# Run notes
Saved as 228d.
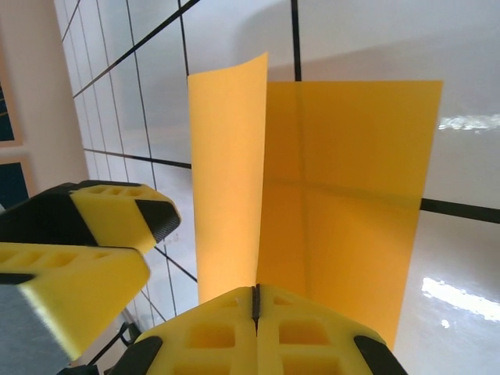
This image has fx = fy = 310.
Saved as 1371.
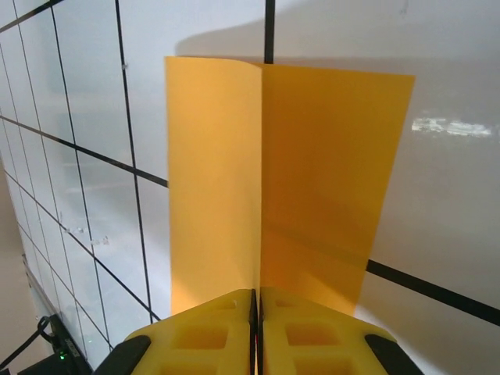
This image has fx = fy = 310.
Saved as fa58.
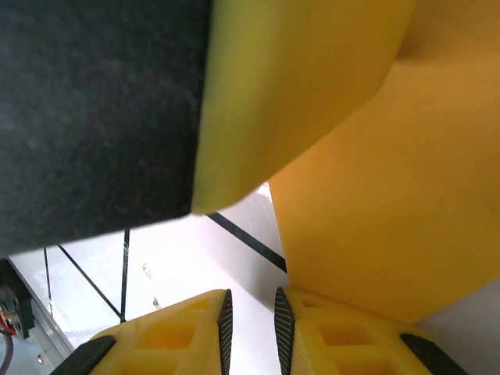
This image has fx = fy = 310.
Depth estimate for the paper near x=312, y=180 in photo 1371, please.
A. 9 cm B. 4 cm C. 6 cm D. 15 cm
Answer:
A
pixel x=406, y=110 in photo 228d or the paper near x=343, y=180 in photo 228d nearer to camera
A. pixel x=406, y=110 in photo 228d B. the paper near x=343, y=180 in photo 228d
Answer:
A
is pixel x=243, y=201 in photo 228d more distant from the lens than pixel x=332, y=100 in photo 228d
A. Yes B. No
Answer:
A
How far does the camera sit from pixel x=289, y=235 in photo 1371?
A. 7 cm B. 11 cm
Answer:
B
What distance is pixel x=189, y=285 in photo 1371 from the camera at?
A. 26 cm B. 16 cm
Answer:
B
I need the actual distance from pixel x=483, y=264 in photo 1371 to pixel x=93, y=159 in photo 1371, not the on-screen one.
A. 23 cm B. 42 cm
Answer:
A
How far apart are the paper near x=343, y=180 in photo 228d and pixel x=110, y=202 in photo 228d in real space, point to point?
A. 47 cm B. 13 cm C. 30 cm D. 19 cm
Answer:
B
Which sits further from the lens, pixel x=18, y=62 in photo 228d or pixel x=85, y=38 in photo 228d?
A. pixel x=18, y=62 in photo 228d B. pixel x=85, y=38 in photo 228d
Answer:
A
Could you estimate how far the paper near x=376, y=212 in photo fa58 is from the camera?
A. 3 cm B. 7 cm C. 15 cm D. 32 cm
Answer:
B
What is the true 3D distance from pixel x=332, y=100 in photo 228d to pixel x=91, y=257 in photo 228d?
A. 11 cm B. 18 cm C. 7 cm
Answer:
A
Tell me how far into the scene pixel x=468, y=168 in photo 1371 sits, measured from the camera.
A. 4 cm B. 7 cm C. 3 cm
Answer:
B
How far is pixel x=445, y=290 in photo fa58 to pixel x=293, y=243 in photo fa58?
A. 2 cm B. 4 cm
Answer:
B
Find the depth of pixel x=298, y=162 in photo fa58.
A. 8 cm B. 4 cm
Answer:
A
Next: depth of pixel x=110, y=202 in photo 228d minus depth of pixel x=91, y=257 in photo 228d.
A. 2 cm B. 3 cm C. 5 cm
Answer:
C
